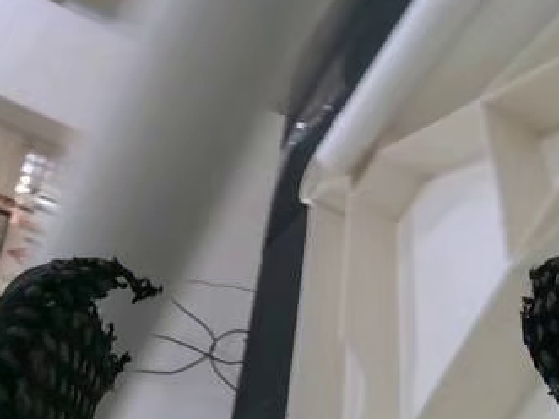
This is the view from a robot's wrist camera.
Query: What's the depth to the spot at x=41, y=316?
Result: That's 0.076 metres.
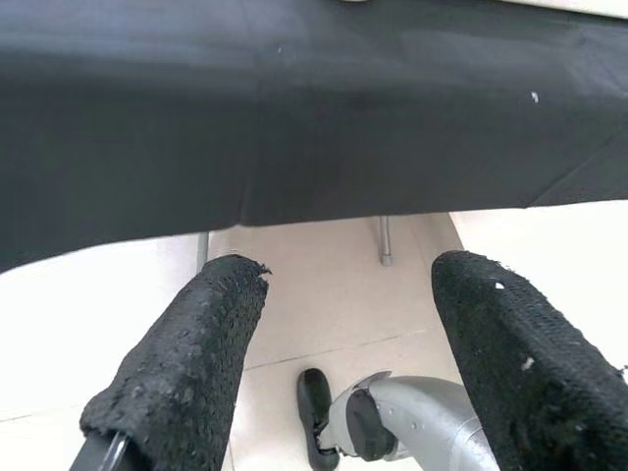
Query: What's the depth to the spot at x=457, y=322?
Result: That's 0.087 metres.
